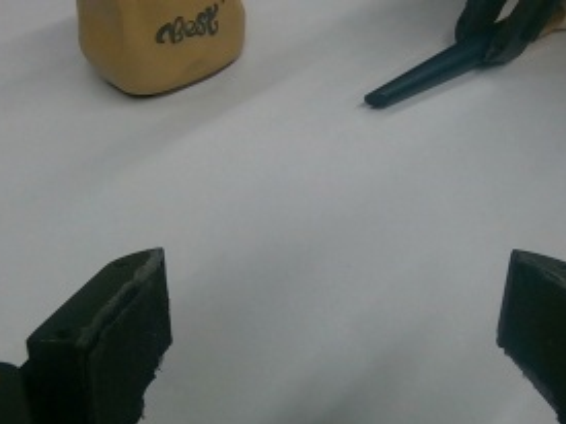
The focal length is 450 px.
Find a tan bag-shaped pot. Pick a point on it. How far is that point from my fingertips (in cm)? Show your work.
Where the fingertips would meet: pixel (334, 276), depth ≈ 11.4 cm
Tan bag-shaped pot: pixel (159, 44), depth ≈ 20.6 cm
Ahead = object depth - fingertip depth = 20.6 - 11.4 = 9.2 cm
Right of the fingertips ≈ -7.3 cm
Down from the fingertips ≈ -10.2 cm
Straight-line distance = sqrt(ahead^2 + right^2 + down^2) = sqrt(9.2^2 + (-7.3)^2 + (-10.2)^2) = 15.6 cm
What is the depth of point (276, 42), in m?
0.261
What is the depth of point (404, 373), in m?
0.156
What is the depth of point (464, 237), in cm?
18.9
